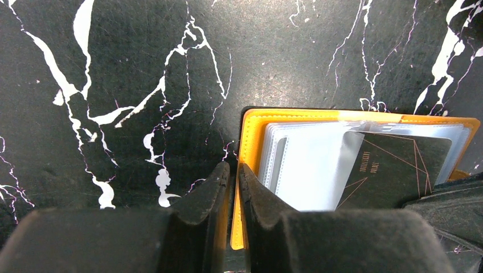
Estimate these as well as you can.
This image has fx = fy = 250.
Measured from the fingertips, the credit card seen at [393, 170] is 9.6 cm away.
The lateral shift required before the jaws line up with the card holder seen at [250, 131] is 1.0 cm to the right.
The fingertips would draw even with the card holder seen at [250, 131] after a forward move of 1.1 cm.
